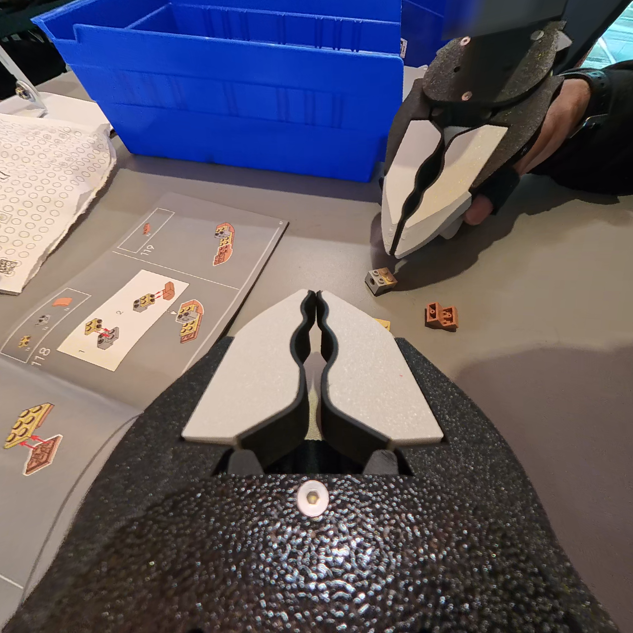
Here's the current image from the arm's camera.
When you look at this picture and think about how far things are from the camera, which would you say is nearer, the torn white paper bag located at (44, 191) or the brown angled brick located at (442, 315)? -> brown angled brick
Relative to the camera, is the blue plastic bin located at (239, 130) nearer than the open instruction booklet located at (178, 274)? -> no
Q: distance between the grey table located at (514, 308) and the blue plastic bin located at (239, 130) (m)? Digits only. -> 0.284
